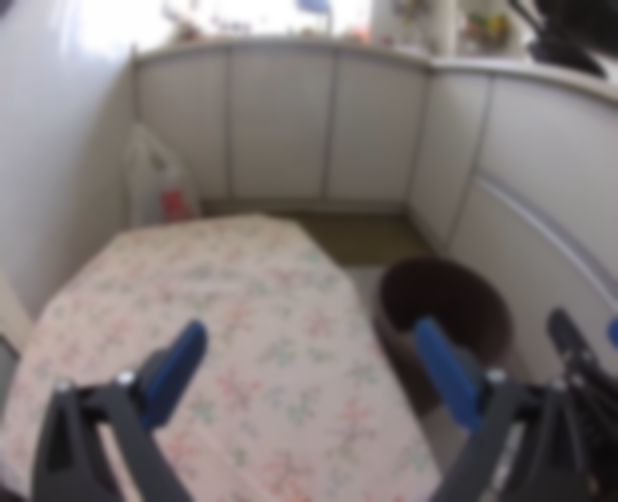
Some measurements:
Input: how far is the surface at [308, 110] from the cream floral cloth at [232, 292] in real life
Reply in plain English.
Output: The distance of the cream floral cloth at [232, 292] from the surface at [308, 110] is about 78.9cm.
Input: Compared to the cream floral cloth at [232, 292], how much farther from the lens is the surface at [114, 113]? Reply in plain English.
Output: In this image, the surface at [114, 113] is behind the cream floral cloth at [232, 292] by roughly 22.6cm.
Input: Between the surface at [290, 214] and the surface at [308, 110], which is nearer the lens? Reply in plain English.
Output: Of the surface at [308, 110] and the surface at [290, 214], the shallower in depth is the surface at [308, 110].
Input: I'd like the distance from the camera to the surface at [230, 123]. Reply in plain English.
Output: The camera is separated from the surface at [230, 123] by 88.0cm.
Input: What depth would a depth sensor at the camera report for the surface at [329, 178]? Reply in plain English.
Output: From where the picture was taken, the surface at [329, 178] is about 107.1cm away.
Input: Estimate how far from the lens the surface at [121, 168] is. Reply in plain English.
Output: From where the picture was taken, the surface at [121, 168] is about 74.1cm away.
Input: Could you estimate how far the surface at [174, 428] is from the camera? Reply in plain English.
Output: Relative to the camera, the surface at [174, 428] sits at a depth of 21.1cm.
